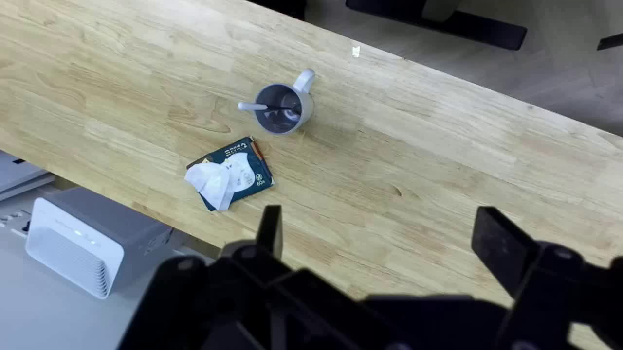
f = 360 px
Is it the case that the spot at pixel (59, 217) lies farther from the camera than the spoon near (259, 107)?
yep
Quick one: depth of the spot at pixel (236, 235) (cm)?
roughly 80.2 cm
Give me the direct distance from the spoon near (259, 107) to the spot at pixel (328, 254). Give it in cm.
roughly 35.7 cm
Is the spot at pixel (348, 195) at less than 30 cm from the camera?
nope
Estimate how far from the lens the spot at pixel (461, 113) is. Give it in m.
roughly 0.646 m
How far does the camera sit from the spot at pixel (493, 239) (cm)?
roughly 14.4 cm
